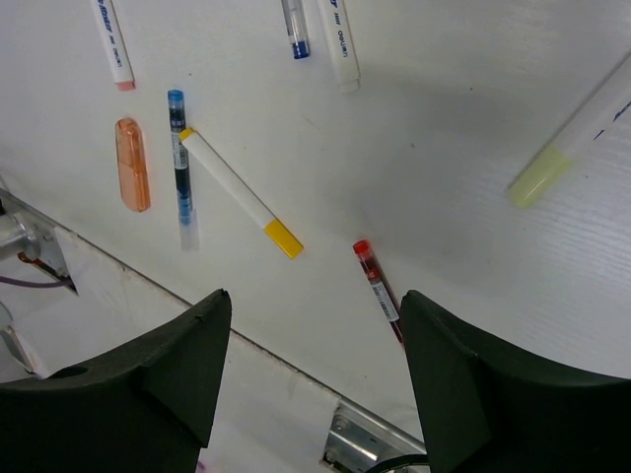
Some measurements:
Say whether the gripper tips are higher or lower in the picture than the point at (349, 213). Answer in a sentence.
In the picture, the gripper tips appear lower than the point at (349, 213).
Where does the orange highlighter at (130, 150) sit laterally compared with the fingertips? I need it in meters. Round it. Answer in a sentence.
The lateral move that lines the hand up with the orange highlighter at (130, 150) is 0.15 meters left.
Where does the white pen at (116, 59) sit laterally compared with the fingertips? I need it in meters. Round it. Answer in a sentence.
The lateral move that lines the hand up with the white pen at (116, 59) is 0.14 meters left.
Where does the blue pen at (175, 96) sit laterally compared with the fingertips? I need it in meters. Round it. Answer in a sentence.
The lateral move that lines the hand up with the blue pen at (175, 96) is 0.10 meters left.
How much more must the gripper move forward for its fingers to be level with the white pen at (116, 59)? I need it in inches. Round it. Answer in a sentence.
In the gripper's forward direction, the gap from the tips to the white pen at (116, 59) measures 8 inches.
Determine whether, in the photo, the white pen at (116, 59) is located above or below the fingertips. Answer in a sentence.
In the photo, the white pen at (116, 59) is above the fingertips.
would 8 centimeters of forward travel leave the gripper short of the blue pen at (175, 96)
Yes
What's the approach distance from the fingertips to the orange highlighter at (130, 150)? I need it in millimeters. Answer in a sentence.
Projected onto the approach axis, the distance from the fingertips to the orange highlighter at (130, 150) comes to 186 millimeters.
